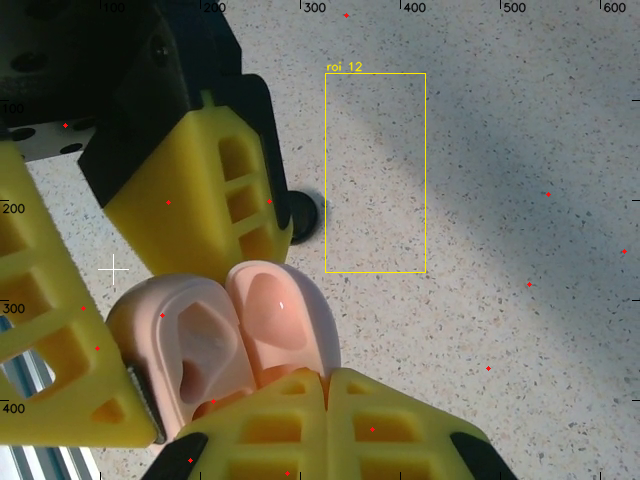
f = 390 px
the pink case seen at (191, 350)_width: 0.9 in
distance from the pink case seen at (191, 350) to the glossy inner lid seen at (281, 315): 0.8 in
